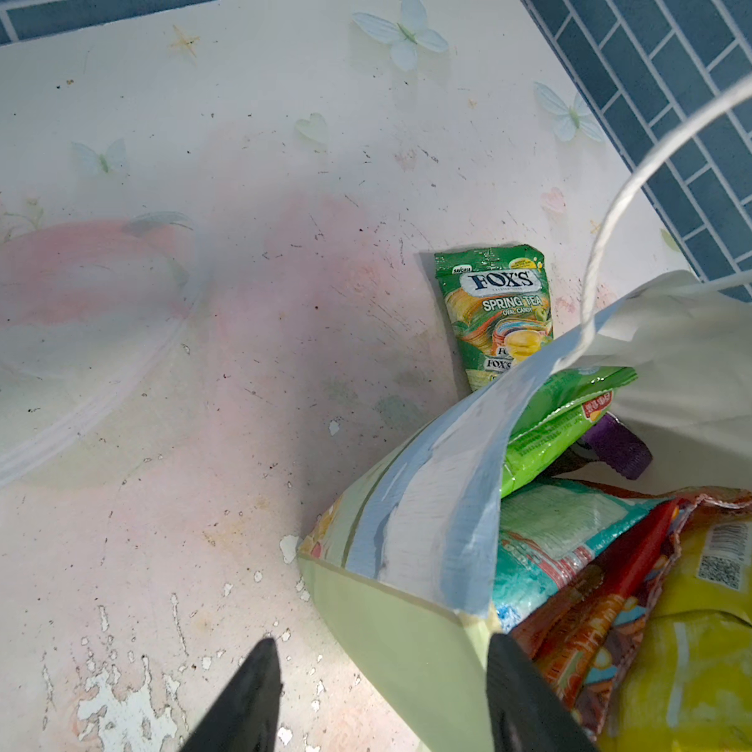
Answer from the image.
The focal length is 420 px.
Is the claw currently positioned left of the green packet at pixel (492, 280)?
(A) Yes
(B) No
(A)
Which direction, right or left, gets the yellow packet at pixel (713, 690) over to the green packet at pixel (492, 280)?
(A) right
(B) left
(B)
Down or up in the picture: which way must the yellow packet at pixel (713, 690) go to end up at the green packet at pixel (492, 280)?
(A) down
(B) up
(B)
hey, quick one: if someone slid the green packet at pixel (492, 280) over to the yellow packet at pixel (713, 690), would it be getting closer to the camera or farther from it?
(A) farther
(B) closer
(B)
